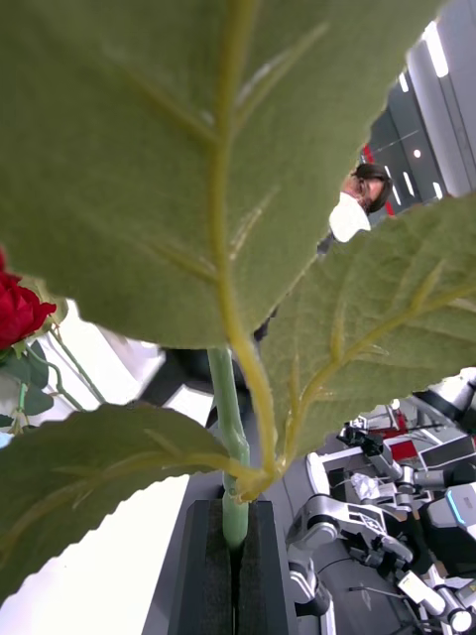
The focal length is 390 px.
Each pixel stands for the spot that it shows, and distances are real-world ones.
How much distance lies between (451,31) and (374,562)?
519.7 cm

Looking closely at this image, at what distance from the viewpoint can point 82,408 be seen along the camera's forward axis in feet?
1.549

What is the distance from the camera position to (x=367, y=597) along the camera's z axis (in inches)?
138.33

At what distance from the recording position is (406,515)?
1.737 metres

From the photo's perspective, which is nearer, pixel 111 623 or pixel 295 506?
pixel 111 623

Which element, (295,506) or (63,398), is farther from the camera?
(295,506)

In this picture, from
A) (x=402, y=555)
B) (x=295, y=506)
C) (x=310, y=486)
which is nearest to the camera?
(x=402, y=555)

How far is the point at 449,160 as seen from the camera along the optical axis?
5.086 meters

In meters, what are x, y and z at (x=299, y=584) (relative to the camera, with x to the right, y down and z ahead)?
(0.294, 1.227, 1.766)

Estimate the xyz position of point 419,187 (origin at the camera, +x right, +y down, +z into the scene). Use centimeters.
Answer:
(263.4, -187.3, 552.6)

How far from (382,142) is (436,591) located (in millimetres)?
5481

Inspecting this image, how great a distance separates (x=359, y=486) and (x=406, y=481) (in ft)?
8.838

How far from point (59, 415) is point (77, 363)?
2.53 inches

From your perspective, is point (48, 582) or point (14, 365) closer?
point (48, 582)

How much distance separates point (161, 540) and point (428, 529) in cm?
151.0

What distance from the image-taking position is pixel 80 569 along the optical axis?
39.2cm

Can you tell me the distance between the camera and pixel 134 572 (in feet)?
1.473

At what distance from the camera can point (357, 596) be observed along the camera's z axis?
10.940 ft

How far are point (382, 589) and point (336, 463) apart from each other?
119.8 centimetres

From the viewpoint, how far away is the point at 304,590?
1774 mm

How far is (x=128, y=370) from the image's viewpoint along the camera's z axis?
585mm

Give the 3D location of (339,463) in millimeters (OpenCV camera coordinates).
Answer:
(1136, 1602, 4243)

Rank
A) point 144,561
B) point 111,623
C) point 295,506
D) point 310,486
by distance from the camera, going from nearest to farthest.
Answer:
1. point 111,623
2. point 144,561
3. point 295,506
4. point 310,486
